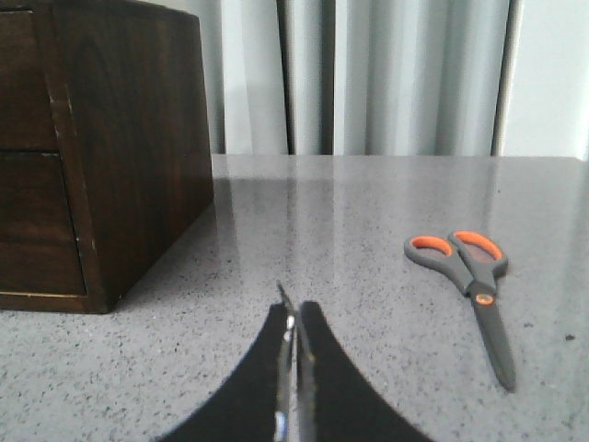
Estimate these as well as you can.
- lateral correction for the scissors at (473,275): right
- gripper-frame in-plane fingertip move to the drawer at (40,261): left by 17.1 centimetres, down by 6.8 centimetres
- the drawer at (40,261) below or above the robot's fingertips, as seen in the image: above
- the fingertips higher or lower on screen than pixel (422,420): higher
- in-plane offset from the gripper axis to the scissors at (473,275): right by 13.4 centimetres, down by 9.4 centimetres
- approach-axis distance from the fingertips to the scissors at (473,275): 20.1 centimetres
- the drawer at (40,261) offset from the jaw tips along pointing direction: 17.7 centimetres
